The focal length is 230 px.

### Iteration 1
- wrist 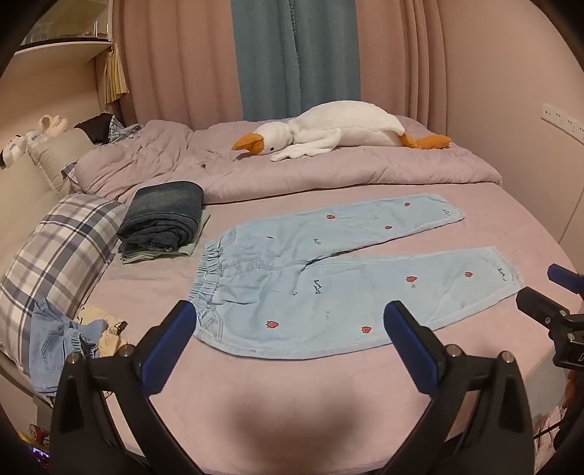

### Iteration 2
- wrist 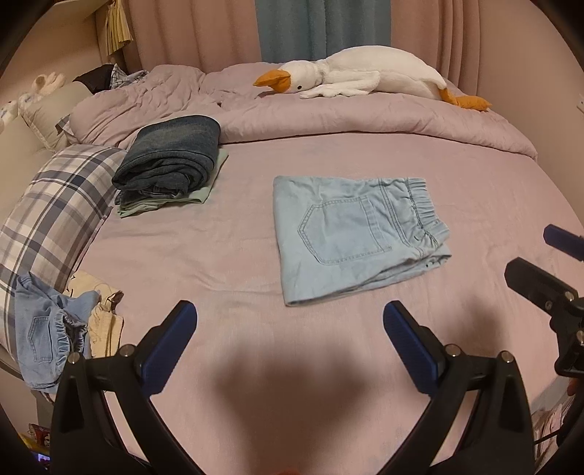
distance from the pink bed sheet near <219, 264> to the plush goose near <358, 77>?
69.3 cm

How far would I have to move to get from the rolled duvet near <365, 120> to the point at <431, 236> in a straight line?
38.9 cm

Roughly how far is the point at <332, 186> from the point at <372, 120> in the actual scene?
31.5 cm

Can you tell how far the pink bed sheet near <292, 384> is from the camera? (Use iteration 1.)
26.3 cm

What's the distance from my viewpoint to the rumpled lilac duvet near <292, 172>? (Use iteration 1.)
65.6 cm

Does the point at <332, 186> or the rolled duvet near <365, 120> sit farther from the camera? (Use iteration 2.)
the rolled duvet near <365, 120>

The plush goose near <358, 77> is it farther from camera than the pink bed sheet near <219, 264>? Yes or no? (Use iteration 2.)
yes

